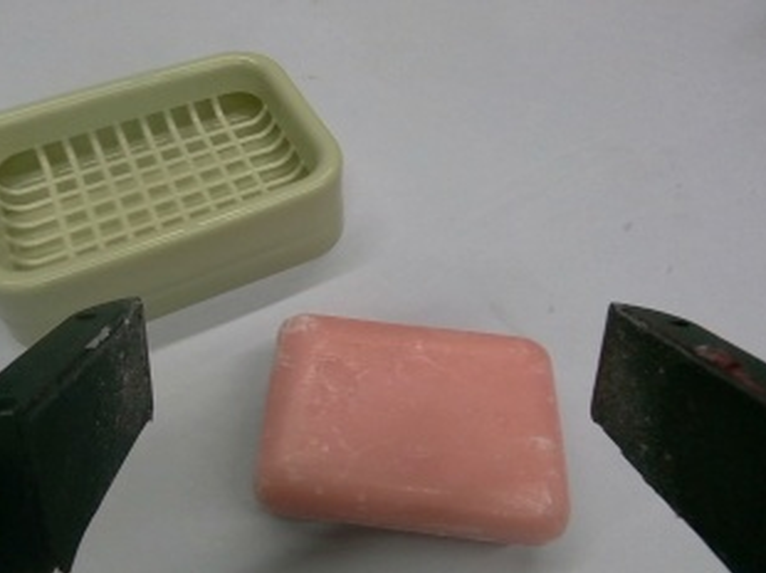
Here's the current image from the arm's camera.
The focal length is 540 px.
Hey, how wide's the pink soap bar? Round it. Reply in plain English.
The pink soap bar is roughly 5 cm across.
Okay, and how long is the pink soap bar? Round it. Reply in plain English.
The longest visible dimension of the pink soap bar is 7 cm.
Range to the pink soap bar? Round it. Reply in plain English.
The pink soap bar has a depth from the camera of 13 cm.
